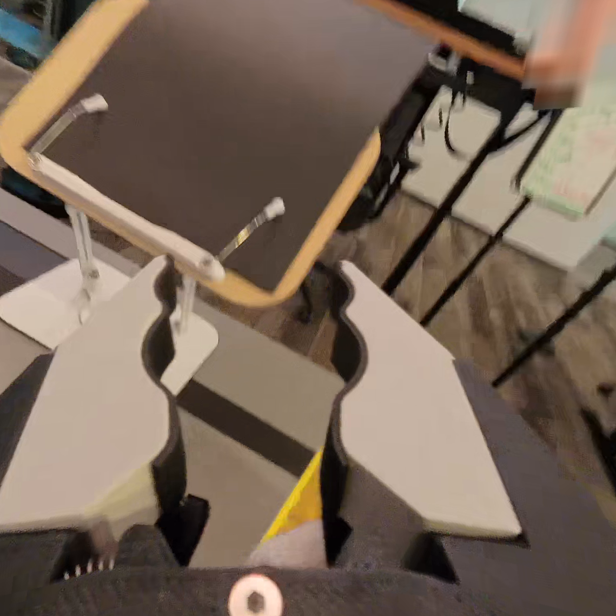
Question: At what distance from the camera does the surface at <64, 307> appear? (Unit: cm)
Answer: ~48.2 centimetres

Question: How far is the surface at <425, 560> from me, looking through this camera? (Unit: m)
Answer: ~0.066 metres

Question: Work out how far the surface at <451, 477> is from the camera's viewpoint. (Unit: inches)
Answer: ~2.8 inches

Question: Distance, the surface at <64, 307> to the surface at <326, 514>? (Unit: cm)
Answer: ~36.9 centimetres

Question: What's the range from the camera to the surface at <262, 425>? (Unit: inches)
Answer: ~19.4 inches

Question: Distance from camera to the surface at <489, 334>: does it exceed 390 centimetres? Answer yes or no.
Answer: no

